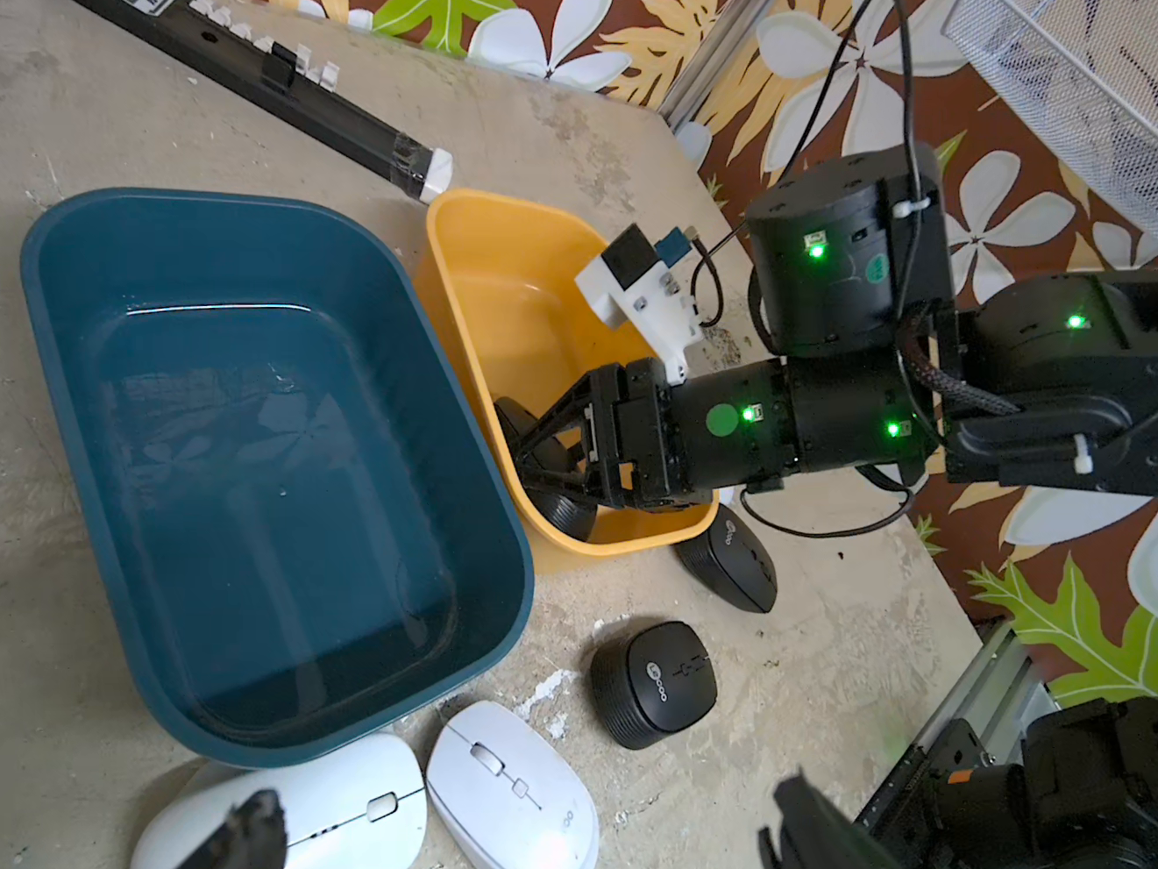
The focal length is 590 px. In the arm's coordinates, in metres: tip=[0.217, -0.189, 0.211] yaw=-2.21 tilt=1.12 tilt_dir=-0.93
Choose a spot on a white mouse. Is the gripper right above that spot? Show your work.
White mouse: pixel (335, 819)
Spot straight below the gripper: (312, 863)
Gap right in the image ≈ 0.006 m
Gap up in the image ≈ 0.014 m
Image right, in the arm's axes = (cos(yaw), sin(yaw)) = (cos(-2.21), sin(-2.21)) = (-0.597, -0.803)
Image up, in the arm's axes = (-sin(yaw), cos(yaw)) = (0.803, -0.597)
Move = gap right · image right + gap up · image up = 0.006 · (-0.597, -0.803) + 0.014 · (0.803, -0.597) = (0.008, -0.013) m
Goal = tip + move = (0.217, -0.189) + (0.008, -0.013) = (0.225, -0.202) m
Distance to move = √(0.008² + (-0.013)²) = 0.015 m
Lined up (within 0.02 m)? 0.015 < 0.02, so yes
